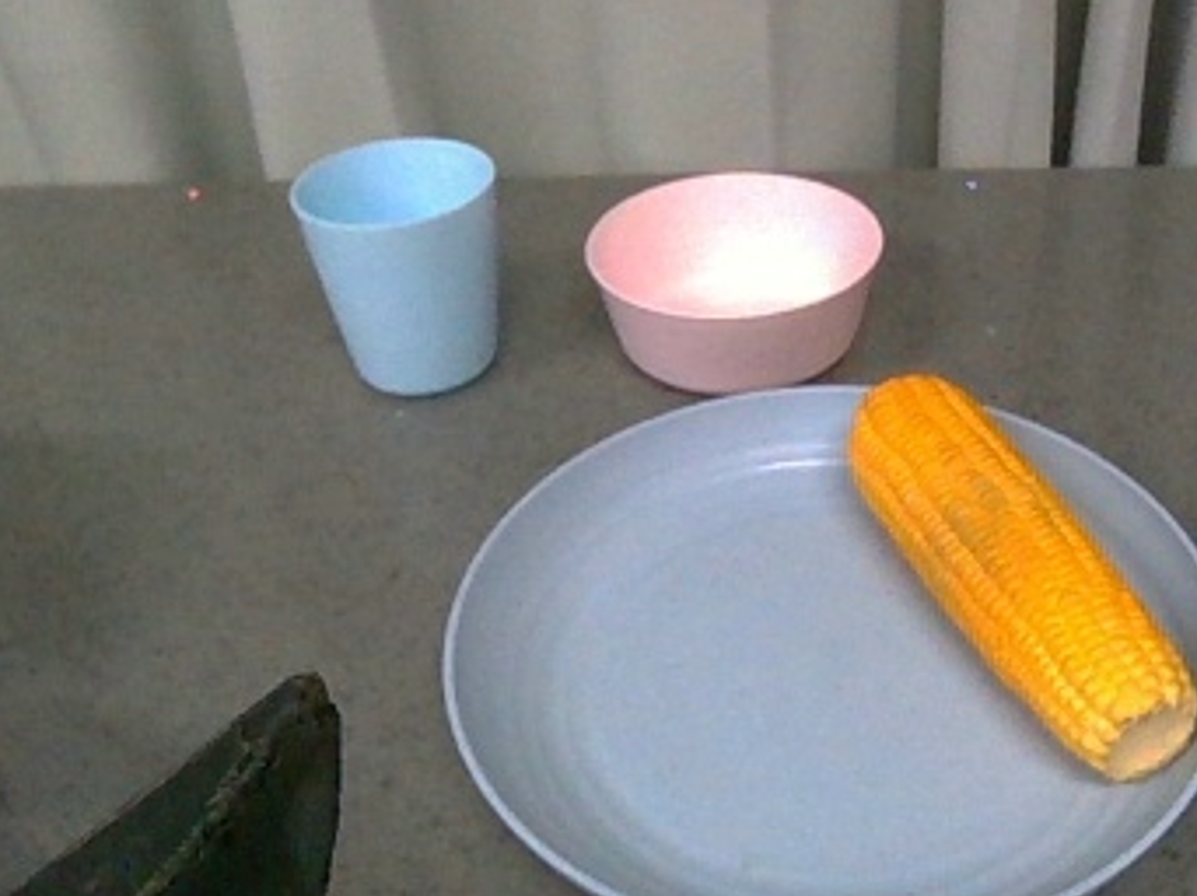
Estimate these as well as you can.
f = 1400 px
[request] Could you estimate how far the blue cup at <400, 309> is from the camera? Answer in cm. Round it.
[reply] 53cm.
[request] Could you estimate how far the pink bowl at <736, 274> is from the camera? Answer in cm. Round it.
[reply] 61cm.
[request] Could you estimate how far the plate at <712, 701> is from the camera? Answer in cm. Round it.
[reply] 41cm.
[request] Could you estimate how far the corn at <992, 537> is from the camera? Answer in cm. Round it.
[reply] 41cm.
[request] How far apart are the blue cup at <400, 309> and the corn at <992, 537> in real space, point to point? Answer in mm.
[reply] 251mm.
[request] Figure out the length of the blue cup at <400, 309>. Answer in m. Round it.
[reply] 0.10m.
